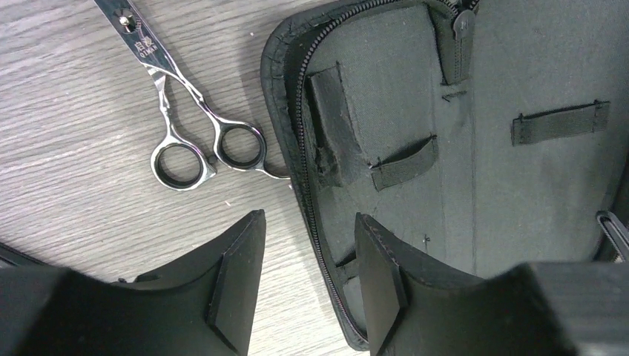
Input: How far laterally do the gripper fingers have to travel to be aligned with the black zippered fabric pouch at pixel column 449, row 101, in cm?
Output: right: 7.1 cm
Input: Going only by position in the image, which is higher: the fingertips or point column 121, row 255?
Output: the fingertips
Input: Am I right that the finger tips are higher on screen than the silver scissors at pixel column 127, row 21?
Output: no
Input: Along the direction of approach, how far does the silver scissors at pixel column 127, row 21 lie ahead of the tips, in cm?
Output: 4.8 cm
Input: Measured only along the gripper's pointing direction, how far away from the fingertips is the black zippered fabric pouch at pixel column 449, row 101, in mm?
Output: 51 mm
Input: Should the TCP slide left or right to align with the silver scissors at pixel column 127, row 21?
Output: left
